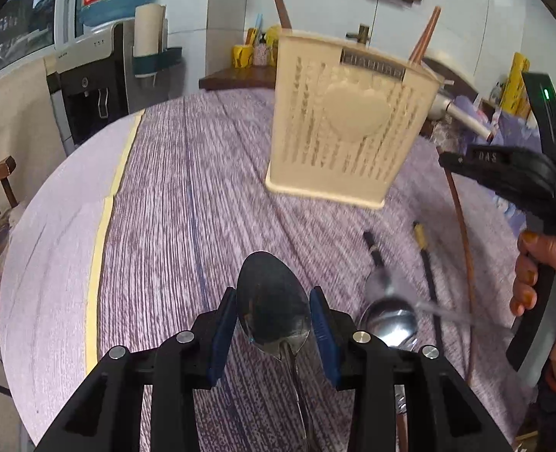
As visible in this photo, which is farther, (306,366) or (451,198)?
(451,198)

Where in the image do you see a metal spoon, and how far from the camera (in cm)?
(272, 306), 10.7 cm

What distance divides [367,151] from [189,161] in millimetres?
199

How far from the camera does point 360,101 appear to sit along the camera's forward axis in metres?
0.16

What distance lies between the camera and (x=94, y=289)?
0.14 m

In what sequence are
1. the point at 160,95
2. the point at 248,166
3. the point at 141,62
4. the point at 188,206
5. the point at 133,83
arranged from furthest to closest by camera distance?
the point at 160,95, the point at 133,83, the point at 141,62, the point at 248,166, the point at 188,206

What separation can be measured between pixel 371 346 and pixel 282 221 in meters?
0.15

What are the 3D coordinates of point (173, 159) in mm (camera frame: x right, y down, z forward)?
(-129, -83, 263)

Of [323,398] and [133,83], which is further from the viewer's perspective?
[133,83]

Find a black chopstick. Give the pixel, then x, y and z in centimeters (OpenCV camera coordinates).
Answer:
[429,279], at (14.0, 4.8, 18.0)

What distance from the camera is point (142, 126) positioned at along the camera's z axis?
33.0cm

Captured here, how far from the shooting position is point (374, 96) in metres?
0.15

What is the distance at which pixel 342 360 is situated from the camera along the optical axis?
6.6 cm

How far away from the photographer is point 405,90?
0.15m

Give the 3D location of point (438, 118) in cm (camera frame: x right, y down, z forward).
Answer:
(54.3, -36.7, 59.8)

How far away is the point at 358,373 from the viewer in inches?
2.41

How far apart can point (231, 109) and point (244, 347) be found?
40.3 centimetres

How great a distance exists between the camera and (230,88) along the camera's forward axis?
2.140 ft

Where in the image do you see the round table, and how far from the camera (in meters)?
(182, 214), 0.202 meters

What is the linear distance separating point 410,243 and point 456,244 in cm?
7.9

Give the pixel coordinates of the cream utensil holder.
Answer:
[350,129]
